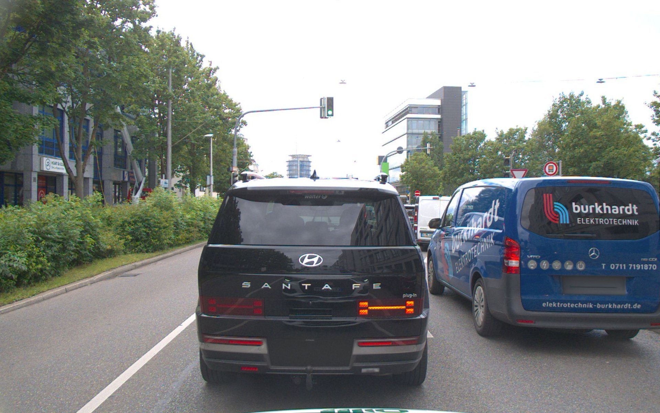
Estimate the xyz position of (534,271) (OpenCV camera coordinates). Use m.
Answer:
(2.04, 0.67, 5.72)

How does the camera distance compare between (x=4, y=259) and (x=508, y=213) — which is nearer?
(x=508, y=213)

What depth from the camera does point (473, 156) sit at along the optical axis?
208ft

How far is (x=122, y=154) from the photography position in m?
43.7

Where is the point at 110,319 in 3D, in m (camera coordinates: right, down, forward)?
(-3.13, 1.54, 7.73)

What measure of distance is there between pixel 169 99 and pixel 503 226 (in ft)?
119

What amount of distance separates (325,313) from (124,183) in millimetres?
44363

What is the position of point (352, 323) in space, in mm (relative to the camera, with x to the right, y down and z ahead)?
(117, 791, 3843)

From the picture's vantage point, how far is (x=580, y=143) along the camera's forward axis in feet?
155

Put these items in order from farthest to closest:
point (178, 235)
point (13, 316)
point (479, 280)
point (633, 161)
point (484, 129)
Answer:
point (484, 129), point (633, 161), point (178, 235), point (13, 316), point (479, 280)

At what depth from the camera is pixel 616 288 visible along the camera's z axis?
5.76m

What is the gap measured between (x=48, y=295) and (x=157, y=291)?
1.82 m

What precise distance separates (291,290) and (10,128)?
706 inches

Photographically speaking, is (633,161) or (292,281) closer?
(292,281)

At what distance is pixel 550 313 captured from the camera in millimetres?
5696

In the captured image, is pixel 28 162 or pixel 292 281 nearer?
pixel 292 281

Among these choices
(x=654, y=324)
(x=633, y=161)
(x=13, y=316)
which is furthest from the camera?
(x=633, y=161)

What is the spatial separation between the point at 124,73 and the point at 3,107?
6576mm

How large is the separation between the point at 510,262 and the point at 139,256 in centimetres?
1207

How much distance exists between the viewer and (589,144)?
1818 inches

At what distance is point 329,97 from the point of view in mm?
26786

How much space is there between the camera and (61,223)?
1169 cm

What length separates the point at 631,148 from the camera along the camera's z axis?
146ft
